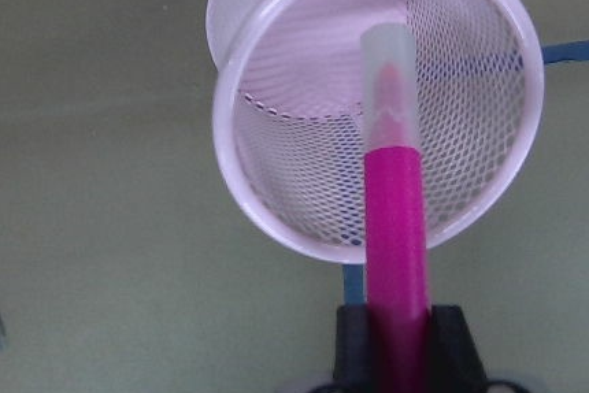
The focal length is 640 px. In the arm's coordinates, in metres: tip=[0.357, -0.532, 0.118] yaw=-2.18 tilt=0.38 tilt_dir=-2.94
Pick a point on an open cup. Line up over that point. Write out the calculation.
Open cup: pixel (295, 129)
Where the gripper would land: (399, 344)
Offset right in the image: about -0.003 m
Offset up in the image: about 0.017 m
Image right, in the arm's axes = (cos(yaw), sin(yaw)) = (cos(-2.18), sin(-2.18)) = (-0.572, -0.820)
Image up, in the arm's axes = (-sin(yaw), cos(yaw)) = (0.820, -0.572)
Move = offset right * image right + offset up * image up = -0.003 * (-0.572, -0.820) + 0.017 * (0.820, -0.572) = (0.016, -0.007) m
New position = tip + move = (0.357, -0.532) + (0.016, -0.007) = (0.373, -0.539) m
Length of the move = sqrt(0.016^2 + (-0.007)^2) = 0.017 m
Lined up before moving (within 0.02 m)? 0.017 < 0.02, so yes
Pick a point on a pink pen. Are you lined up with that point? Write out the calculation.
Pink pen: pixel (395, 196)
Where the gripper would land: (399, 344)
Offset right in the image: about 0.003 m
Offset up in the image: about 0.035 m
Image right, in the arm's axes = (cos(yaw), sin(yaw)) = (cos(-2.18), sin(-2.18)) = (-0.572, -0.820)
Image up, in the arm's axes = (-sin(yaw), cos(yaw)) = (0.820, -0.572)
Move = offset right * image right + offset up * image up = 0.003 * (-0.572, -0.820) + 0.035 * (0.820, -0.572) = (0.027, -0.022) m
New position = tip + move = (0.357, -0.532) + (0.027, -0.022) = (0.384, -0.554) m
Length of the move = sqrt(0.027^2 + (-0.022)^2) = 0.035 m
Lined up (within 0.02 m)? 0.035 >= 0.02, so no
